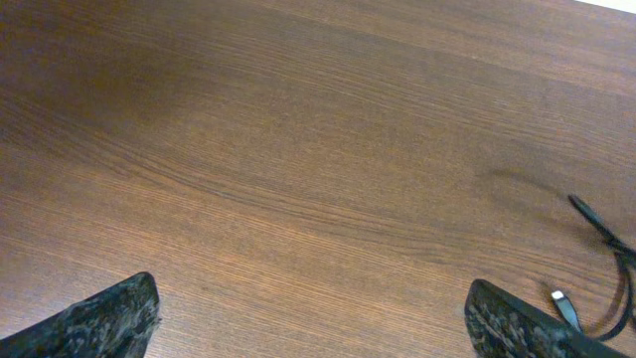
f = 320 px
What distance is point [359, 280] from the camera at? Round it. 34 cm
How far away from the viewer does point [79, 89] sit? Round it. 40 cm
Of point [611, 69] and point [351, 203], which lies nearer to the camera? point [351, 203]
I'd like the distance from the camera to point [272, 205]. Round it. 36 cm
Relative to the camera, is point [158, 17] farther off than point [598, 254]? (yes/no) yes
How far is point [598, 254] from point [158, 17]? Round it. 62 cm
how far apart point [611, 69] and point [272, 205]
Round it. 49 cm
